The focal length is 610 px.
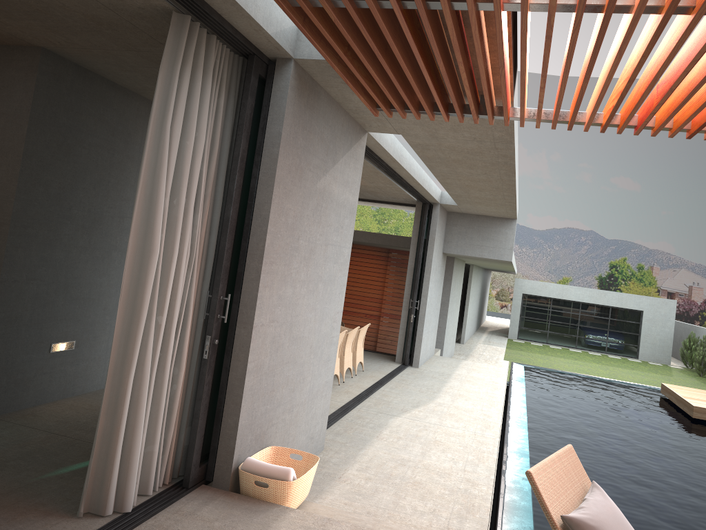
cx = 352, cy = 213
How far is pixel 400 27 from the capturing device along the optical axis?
3.27 meters

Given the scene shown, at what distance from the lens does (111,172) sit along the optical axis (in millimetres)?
5831

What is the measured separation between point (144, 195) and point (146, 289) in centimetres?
55

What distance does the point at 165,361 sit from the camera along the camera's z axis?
3779 millimetres

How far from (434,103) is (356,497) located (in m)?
3.26

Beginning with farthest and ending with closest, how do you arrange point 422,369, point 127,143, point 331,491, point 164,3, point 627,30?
1. point 422,369
2. point 127,143
3. point 331,491
4. point 164,3
5. point 627,30

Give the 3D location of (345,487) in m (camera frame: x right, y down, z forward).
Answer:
(-0.07, 2.34, 5.21)

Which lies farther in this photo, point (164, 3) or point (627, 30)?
point (164, 3)

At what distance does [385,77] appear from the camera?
3.99 m

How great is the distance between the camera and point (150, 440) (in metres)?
3.76

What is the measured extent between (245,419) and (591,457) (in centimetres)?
496

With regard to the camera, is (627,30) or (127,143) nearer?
(627,30)

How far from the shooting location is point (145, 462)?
12.3 feet

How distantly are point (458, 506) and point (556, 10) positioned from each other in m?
4.18

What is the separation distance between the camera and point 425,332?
486 inches

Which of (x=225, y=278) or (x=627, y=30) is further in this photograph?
(x=225, y=278)

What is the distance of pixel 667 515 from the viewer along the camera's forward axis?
18.5 ft

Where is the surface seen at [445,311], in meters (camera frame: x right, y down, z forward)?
(2.44, 2.57, 16.02)

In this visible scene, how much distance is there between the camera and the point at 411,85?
3.85 metres

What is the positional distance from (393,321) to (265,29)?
44.5 ft

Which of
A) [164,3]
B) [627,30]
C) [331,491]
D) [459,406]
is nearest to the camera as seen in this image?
[627,30]

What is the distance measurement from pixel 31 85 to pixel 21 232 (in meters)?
1.17

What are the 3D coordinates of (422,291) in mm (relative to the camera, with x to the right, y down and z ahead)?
(1374, 1541, 12083)
